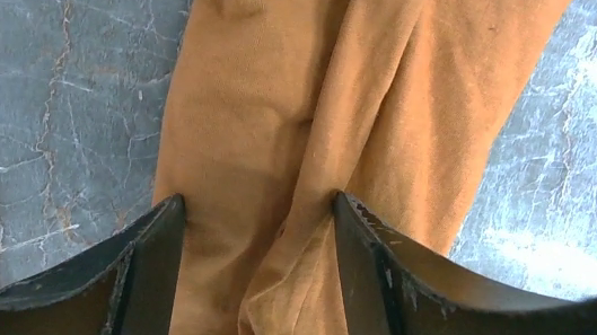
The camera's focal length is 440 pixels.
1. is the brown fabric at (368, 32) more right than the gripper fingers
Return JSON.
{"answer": true}
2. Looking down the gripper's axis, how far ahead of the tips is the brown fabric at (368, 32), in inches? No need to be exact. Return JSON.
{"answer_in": 1}
